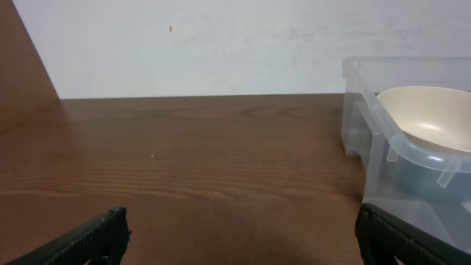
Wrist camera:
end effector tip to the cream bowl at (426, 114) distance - 39.2 cm.
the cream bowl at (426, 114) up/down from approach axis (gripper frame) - Down: 5.9 cm.
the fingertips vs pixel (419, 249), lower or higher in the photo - Higher.
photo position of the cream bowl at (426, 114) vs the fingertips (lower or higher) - Higher.
